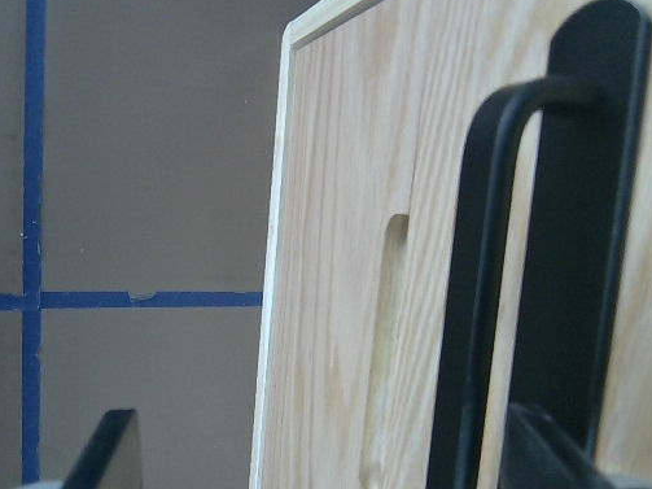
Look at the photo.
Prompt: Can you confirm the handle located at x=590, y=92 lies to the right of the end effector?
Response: yes

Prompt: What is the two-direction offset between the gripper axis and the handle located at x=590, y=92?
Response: 6.5 centimeters to the right, 8.5 centimeters up

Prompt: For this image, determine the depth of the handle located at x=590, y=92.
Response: approximately 14.8 centimeters

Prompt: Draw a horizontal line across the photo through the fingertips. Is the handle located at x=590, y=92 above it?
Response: yes

